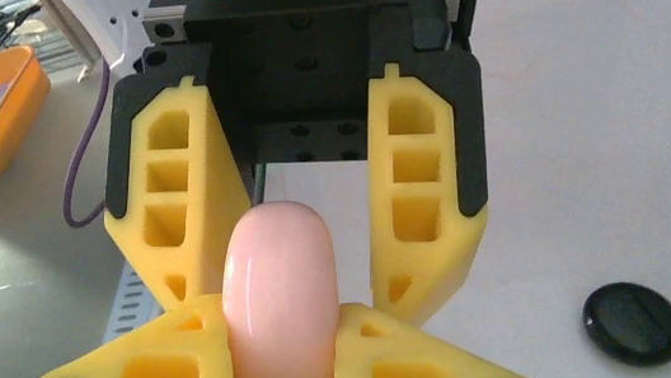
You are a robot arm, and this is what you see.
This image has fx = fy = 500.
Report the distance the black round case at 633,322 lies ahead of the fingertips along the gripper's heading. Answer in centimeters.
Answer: 14.4 centimeters from the fingertips.
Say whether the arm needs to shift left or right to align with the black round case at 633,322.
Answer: The answer is right.
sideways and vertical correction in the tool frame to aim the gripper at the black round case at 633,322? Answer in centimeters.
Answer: Go 20.1 centimeters to the right and 14.5 centimeters down.
